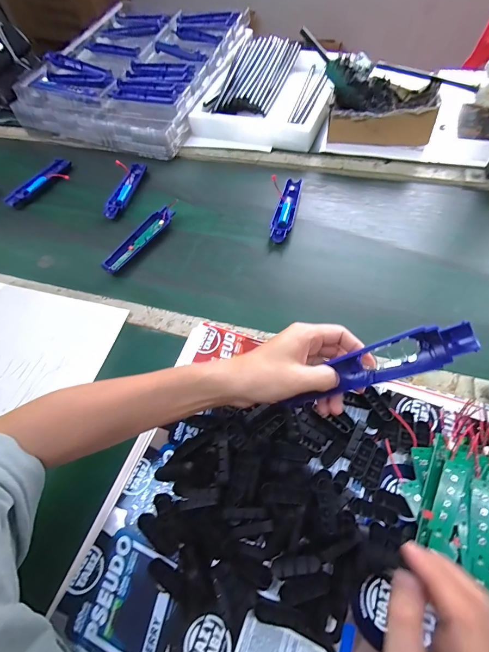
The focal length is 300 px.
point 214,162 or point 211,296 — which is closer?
point 211,296

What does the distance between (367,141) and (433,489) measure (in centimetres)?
63.4

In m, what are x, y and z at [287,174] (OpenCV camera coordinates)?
(0.088, -0.309, 0.633)

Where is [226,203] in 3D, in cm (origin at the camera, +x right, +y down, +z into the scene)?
(-3.6, -24.5, 62.3)

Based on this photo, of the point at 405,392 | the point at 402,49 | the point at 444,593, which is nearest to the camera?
the point at 444,593

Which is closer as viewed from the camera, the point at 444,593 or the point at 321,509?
the point at 444,593

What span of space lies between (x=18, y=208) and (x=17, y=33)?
0.612 meters

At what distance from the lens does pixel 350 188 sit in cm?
61.2

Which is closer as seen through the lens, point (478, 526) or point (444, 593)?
point (444, 593)

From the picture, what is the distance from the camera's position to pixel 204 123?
716 millimetres

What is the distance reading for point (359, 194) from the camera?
0.600m

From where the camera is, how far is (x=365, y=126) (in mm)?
608

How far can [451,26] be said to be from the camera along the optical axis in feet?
4.964

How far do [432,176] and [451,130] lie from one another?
6.29 inches

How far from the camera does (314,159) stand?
65.9 centimetres

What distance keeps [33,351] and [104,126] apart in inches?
21.54

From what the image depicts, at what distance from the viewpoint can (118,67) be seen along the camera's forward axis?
81.1 centimetres

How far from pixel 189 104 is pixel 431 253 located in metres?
0.631

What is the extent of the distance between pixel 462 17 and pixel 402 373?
212.0 centimetres

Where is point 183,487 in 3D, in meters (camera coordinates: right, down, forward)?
(-0.067, 0.180, 0.332)

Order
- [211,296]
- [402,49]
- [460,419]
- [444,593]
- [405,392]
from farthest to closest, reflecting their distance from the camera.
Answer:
[402,49], [211,296], [405,392], [460,419], [444,593]

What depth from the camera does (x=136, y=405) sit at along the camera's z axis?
0.283m

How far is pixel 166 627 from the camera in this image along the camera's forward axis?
28.2 cm
